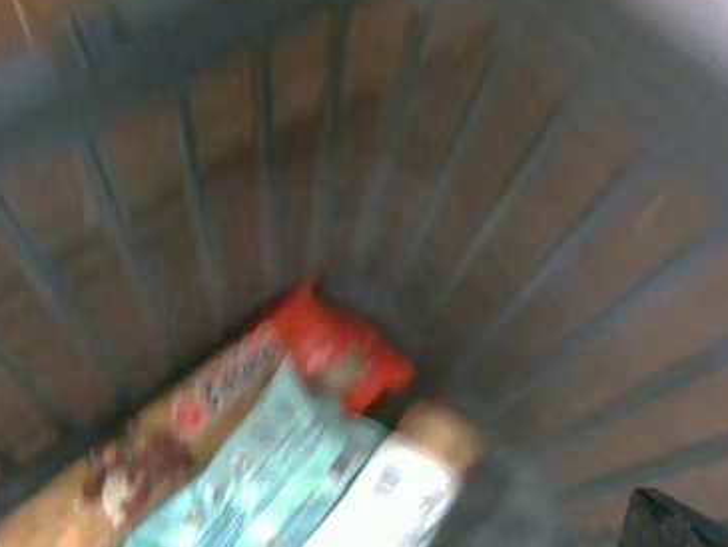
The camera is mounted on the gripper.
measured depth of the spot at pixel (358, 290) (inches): 16.5
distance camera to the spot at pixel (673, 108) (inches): 9.0
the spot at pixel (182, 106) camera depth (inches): 8.7
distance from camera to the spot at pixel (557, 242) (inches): 11.6
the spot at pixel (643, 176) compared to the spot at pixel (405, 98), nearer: spot at pixel (643, 176)
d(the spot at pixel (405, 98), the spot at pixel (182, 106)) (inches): 4.4
